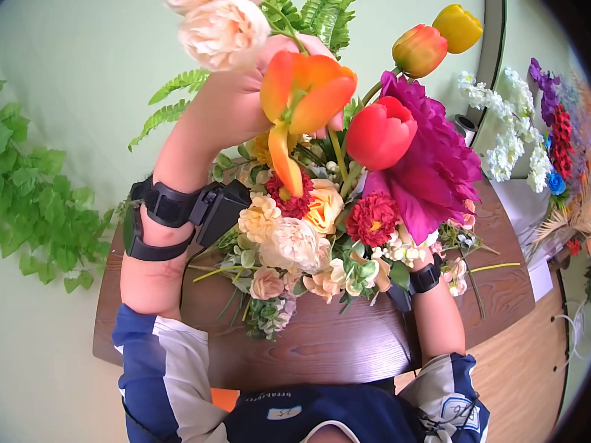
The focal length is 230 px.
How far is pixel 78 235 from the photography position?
0.462 m

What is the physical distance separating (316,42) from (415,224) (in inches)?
5.77

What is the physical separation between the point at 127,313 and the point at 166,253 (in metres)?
0.105

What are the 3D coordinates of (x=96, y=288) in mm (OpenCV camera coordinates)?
(-659, 227, 518)

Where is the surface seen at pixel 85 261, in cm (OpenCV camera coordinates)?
(-71.8, 13.7, 52.5)

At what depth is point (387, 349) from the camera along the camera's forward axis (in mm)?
341

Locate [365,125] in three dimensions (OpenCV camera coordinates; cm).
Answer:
(3.8, -5.0, 10.8)

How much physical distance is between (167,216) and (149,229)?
29mm

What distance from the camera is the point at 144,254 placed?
0.547 ft

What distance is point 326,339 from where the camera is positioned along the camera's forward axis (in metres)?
0.362

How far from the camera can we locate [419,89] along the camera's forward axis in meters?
0.158

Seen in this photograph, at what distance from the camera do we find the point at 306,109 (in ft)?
0.316

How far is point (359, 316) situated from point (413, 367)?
0.155 metres

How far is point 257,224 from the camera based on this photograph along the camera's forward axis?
0.583ft

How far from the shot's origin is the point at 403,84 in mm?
150

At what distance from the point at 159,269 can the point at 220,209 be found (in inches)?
3.53

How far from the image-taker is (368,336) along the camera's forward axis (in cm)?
35.7
